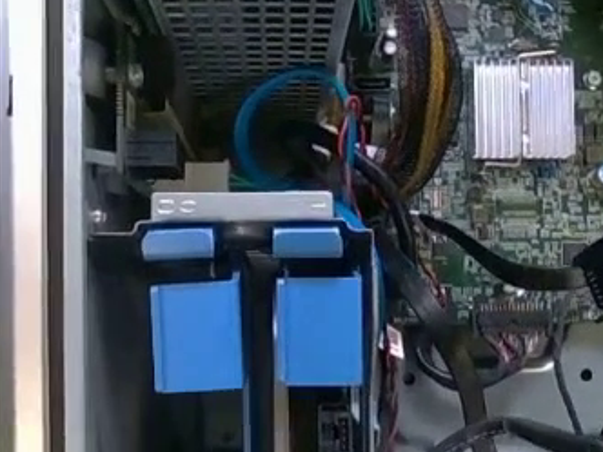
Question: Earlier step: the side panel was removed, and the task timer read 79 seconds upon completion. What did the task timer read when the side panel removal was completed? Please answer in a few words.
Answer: 79 seconds

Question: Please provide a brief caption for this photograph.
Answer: Interior of an opened computer chassis

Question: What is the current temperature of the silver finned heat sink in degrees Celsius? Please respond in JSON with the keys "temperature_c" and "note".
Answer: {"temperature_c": null, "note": "The temperature cannot be determined from the photograph."}

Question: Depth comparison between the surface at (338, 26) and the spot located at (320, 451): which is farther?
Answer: The surface at (338, 26).

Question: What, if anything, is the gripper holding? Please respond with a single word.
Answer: Nothing

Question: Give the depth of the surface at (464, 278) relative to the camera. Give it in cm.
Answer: Approximately 31.0 cm.

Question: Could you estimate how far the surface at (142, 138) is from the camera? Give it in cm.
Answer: Approximately 19.3 cm.

